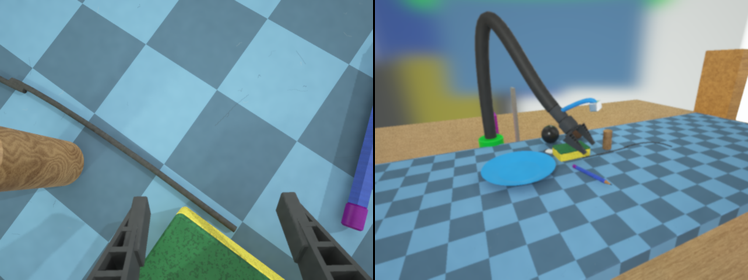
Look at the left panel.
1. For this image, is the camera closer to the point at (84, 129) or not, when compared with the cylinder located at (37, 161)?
No
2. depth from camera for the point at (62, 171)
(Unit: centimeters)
13.3 cm
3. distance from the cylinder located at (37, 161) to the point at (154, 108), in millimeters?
74 mm
